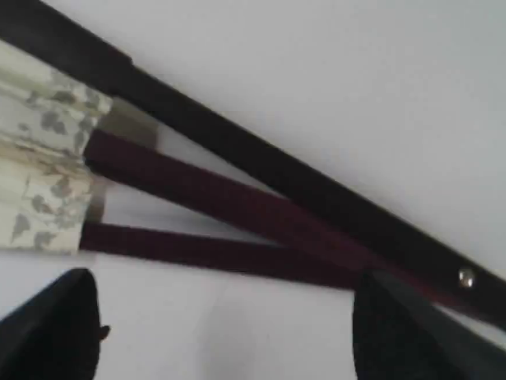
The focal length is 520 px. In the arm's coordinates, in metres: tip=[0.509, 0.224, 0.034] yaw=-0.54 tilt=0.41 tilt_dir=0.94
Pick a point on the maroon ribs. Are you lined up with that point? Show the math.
Maroon ribs: at (220, 203)
Spot straight below the gripper: (218, 278)
Error right in the image ≈ -0.001 m
Error up in the image ≈ 0.024 m
Image right, in the arm's axes = (cos(yaw), sin(yaw)) = (cos(-0.54), sin(-0.54)) = (0.858, -0.514)
Image up, in the arm's axes = (-sin(yaw), cos(yaw)) = (0.514, 0.858)
Move = error right * image right + error up * image up = -0.001 * (0.858, -0.514) + 0.024 * (0.514, 0.858) = (0.011, 0.021) m
Target = tip + move = (0.509, 0.224) + (0.011, 0.021) = (0.520, 0.245) m
Distance to move = sqrt(0.011^2 + 0.021^2) = 0.024 m
Lined up (within 0.02 m)? 0.024 >= 0.02, so no
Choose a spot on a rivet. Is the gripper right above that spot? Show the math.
Rivet: at (466, 277)
Spot straight below the gripper: (218, 278)
Error right in the image ≈ 0.069 m
Error up in the image ≈ 0.004 m
Image right, in the arm's axes = (cos(yaw), sin(yaw)) = (cos(-0.54), sin(-0.54)) = (0.858, -0.514)
Image up, in the arm's axes = (-sin(yaw), cos(yaw)) = (0.514, 0.858)
Move = error right * image right + error up * image up = 0.069 * (0.858, -0.514) + 0.004 * (0.514, 0.858) = (0.061, -0.032) m
Target = tip + move = (0.509, 0.224) + (0.061, -0.032) = (0.570, 0.192) m
Distance to move = sqrt(0.061^2 + (-0.032)^2) = 0.069 m
Lined up (within 0.02 m)? 0.069 >= 0.02, so no
